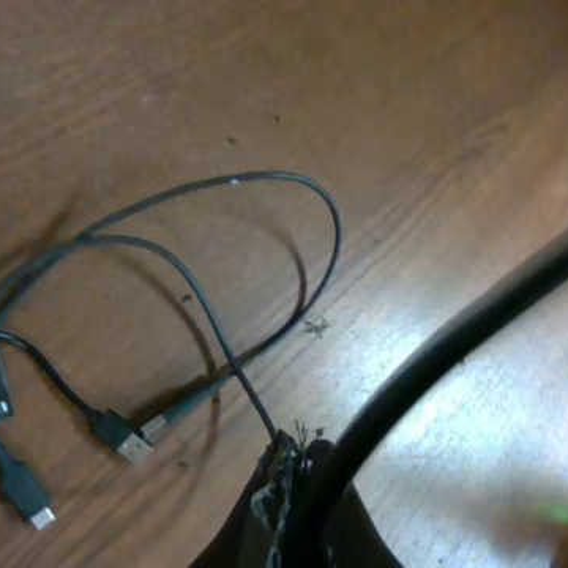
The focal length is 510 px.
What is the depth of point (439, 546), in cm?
34.8
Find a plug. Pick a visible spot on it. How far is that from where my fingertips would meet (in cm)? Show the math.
Where the fingertips would meet: at (307, 466), depth ~ 9.5 cm
Plug: at (112, 431), depth ~ 25.0 cm
Ahead = object depth - fingertip depth = 25.0 - 9.5 = 15.5 cm
Right of the fingertips ~ -9.7 cm
Down from the fingertips ~ 3.8 cm
Distance = sqrt(ahead**2 + right**2 + down**2) = sqrt(15.5**2 + (-9.7)**2 + 3.8**2) = 18.7 cm
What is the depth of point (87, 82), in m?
0.28
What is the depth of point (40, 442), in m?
0.23
